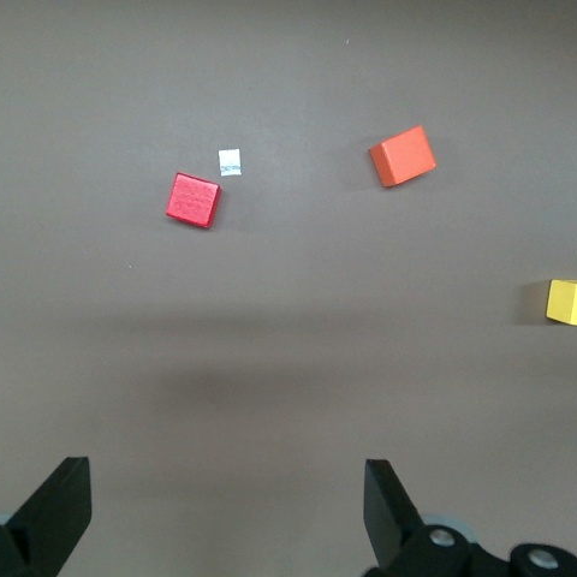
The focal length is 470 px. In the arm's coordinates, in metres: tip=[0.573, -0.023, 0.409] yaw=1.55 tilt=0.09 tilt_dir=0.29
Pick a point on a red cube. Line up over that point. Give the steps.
Red cube: at (192, 200)
Spot straight below the gripper: (240, 284)
Offset right in the picture ≈ -0.050 m
Offset up in the picture ≈ 0.102 m
Picture right, in the arm's axes = (cos(yaw), sin(yaw)) = (cos(1.55), sin(1.55)) = (0.021, 1.000)
Picture up, in the arm's axes = (-sin(yaw), cos(yaw)) = (-1.000, 0.021)
Move = offset right × picture right + offset up × picture up = -0.050 × (0.021, 1.000) + 0.102 × (-1.000, 0.021) = (-0.103, -0.048) m
Target = tip + move = (0.573, -0.023) + (-0.103, -0.048) = (0.470, -0.071) m
Distance to move = √((-0.103)² + (-0.048)²) = 0.114 m
Lined up before moving (within 0.02 m)? 0.114 ≥ 0.02, so no
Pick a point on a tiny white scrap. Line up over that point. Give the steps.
Tiny white scrap: at (228, 162)
Spot straight below the gripper: (240, 284)
Offset right in the picture ≈ -0.011 m
Offset up in the picture ≈ 0.146 m
Picture right, in the arm's axes = (cos(yaw), sin(yaw)) = (cos(1.55), sin(1.55)) = (0.021, 1.000)
Picture up, in the arm's axes = (-sin(yaw), cos(yaw)) = (-1.000, 0.021)
Move = offset right × picture right + offset up × picture up = -0.011 × (0.021, 1.000) + 0.146 × (-1.000, 0.021) = (-0.146, -0.008) m
Target = tip + move = (0.573, -0.023) + (-0.146, -0.008) = (0.427, -0.031) m
Distance to move = √((-0.146)² + (-0.008)²) = 0.146 m
Lined up before moving (within 0.02 m)? 0.146 ≥ 0.02, so no
